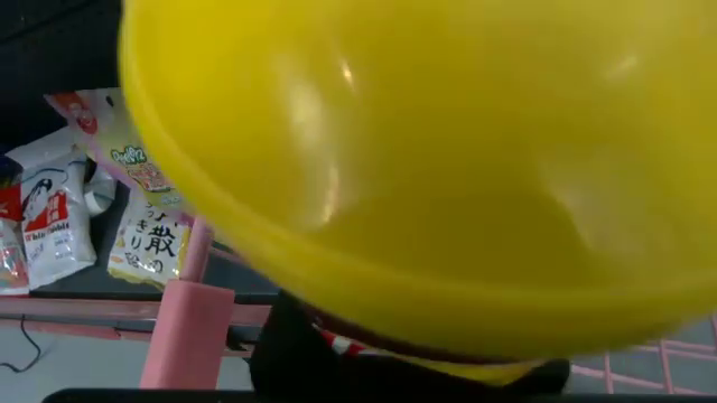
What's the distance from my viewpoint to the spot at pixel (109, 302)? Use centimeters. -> around 47.8 centimeters
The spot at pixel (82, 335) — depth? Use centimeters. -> around 109.9 centimeters
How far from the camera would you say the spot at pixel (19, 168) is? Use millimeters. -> around 590 millimeters
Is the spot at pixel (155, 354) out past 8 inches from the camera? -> no
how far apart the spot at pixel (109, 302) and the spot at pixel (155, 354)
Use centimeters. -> around 42.9 centimeters
